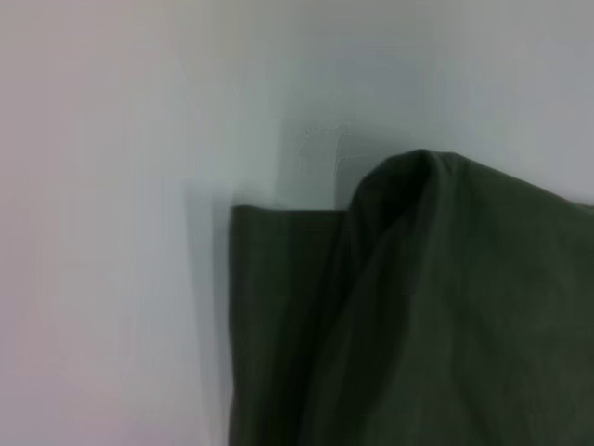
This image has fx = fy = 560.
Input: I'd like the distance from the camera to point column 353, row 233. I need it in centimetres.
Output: roughly 22.5 centimetres
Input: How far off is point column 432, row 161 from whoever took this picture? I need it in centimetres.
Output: roughly 21.8 centimetres
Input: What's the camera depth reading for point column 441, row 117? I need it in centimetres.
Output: roughly 28.2 centimetres
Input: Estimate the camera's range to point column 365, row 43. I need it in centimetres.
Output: roughly 26.2 centimetres
